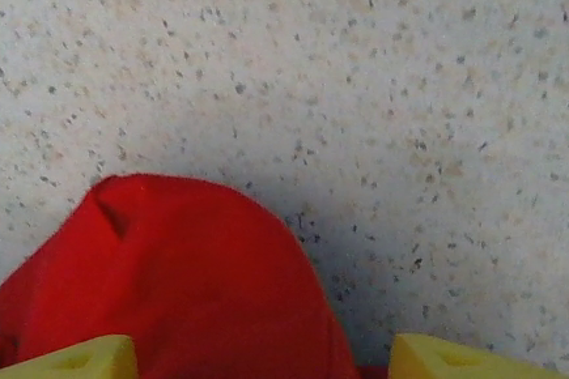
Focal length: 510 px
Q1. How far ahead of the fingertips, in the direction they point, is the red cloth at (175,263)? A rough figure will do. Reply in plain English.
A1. Roughly 3 centimetres ahead of the tips.

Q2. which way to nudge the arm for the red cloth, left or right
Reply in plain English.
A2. left

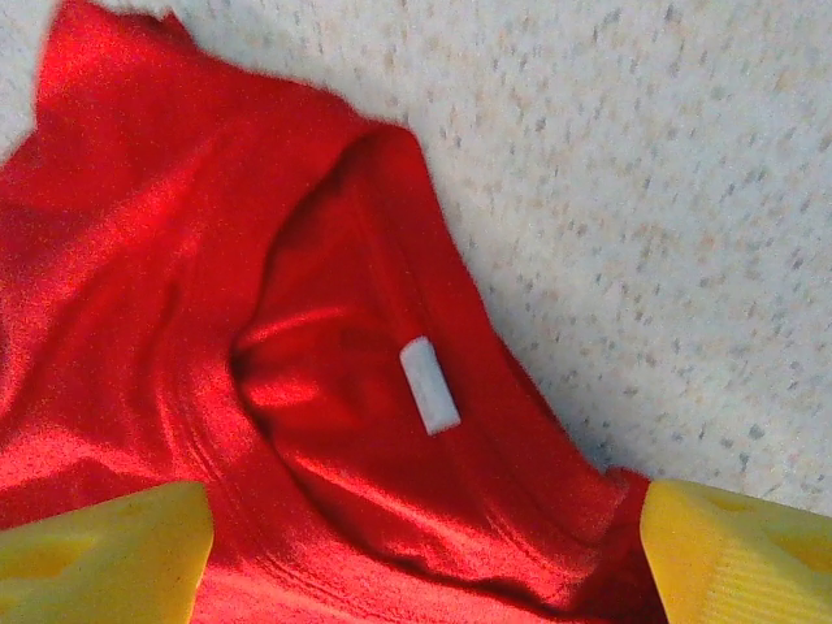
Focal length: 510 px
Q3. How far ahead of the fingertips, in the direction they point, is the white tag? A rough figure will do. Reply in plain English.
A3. Roughly 6 centimetres ahead of the tips.

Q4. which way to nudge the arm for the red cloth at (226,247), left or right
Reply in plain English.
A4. left

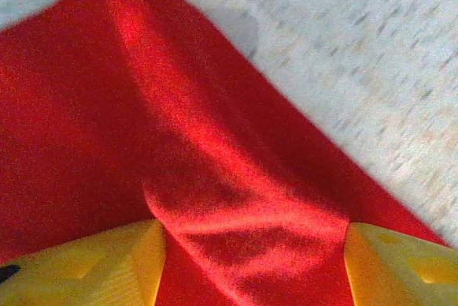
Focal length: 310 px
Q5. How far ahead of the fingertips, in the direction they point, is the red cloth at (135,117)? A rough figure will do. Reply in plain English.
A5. Roughly 1 centimetre ahead of the tips.

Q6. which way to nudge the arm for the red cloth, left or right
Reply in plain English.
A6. left

